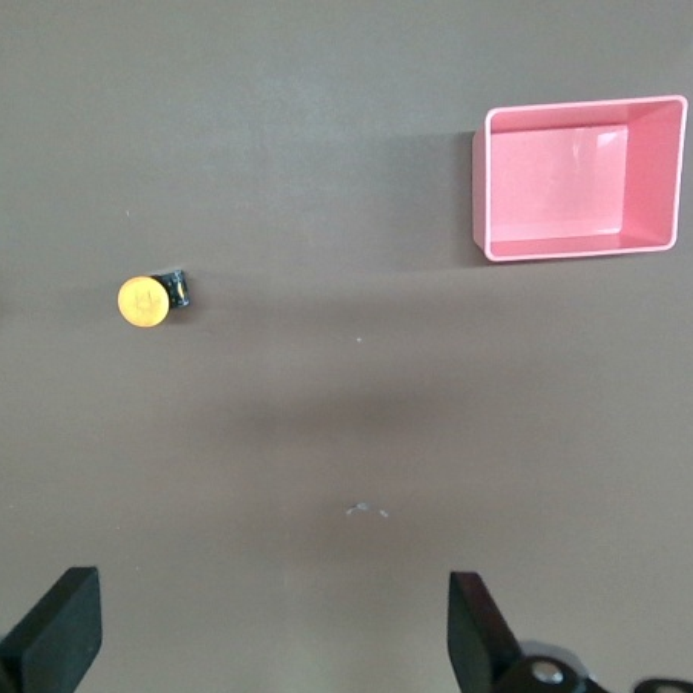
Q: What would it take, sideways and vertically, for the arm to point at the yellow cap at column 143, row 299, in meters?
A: left: 0.121, up: 0.080
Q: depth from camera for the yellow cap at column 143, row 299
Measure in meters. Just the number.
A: 0.454
